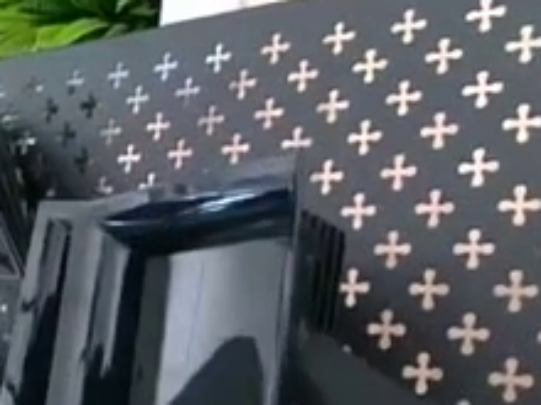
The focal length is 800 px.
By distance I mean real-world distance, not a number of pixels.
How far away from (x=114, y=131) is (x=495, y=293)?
0.345ft

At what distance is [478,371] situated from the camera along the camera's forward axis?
0.150m

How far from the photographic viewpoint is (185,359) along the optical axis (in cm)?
12.3

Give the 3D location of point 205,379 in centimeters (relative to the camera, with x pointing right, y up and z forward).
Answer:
(-0.7, -2.0, 8.8)

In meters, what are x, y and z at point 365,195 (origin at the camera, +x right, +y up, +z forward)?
(0.019, 0.001, 0.166)

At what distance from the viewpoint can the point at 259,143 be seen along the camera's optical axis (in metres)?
0.180

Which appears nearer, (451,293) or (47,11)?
(451,293)

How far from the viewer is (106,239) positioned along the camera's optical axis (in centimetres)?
12.9

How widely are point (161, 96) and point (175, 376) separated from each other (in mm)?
93

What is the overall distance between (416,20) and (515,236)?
0.052m

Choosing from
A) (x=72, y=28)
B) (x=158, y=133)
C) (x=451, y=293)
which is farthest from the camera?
(x=72, y=28)

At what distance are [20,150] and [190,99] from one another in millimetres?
58

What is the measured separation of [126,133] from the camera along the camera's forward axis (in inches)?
7.93

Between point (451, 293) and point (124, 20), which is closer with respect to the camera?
point (451, 293)

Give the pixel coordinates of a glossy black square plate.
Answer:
[119,369]

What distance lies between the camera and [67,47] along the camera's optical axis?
0.222 meters

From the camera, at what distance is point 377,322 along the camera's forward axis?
160 millimetres

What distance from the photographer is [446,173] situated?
161 mm
